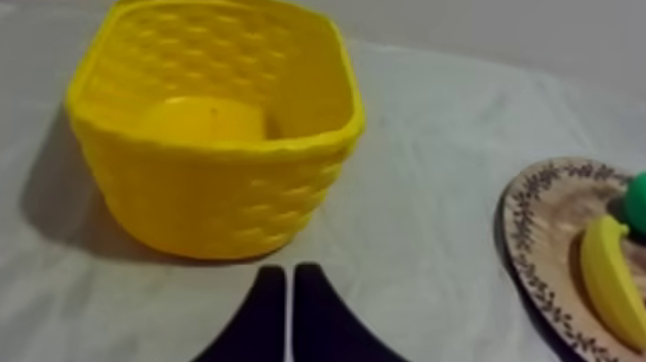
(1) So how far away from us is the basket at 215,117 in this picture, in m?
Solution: That's 0.502 m.
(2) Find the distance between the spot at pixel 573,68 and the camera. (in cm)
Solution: I'd estimate 77.3 cm.
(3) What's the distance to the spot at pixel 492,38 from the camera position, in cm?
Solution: It's about 73.1 cm away.
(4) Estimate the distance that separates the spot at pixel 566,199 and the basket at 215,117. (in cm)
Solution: They're about 36.2 cm apart.
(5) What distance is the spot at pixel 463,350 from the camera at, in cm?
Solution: 35.2 cm or so.
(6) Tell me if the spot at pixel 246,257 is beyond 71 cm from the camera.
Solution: No.
